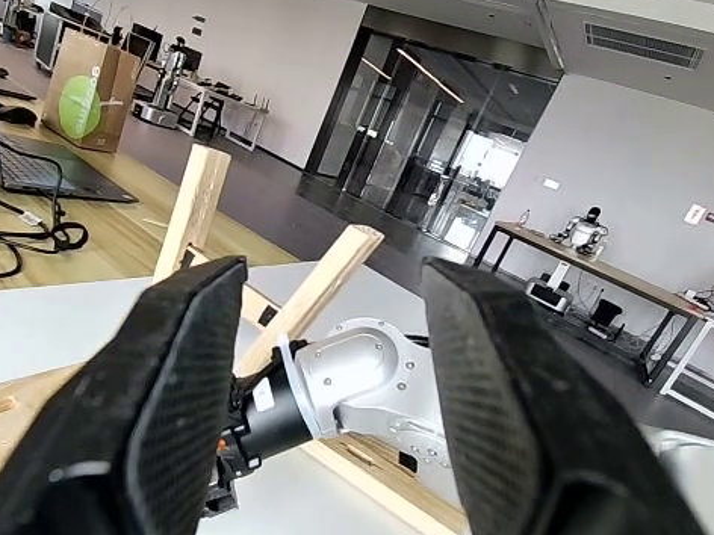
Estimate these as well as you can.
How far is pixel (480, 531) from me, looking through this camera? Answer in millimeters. Roughly 70 millimeters from the viewpoint.
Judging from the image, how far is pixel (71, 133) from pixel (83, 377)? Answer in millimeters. Roughly 1369 millimeters in a straight line.
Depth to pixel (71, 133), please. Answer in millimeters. 1168 millimeters from the camera.
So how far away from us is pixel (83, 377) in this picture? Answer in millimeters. I'd estimate 59 millimeters.
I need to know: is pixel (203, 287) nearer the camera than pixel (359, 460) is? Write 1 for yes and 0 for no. 1
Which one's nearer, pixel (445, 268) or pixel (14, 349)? Pixel (445, 268) is nearer.
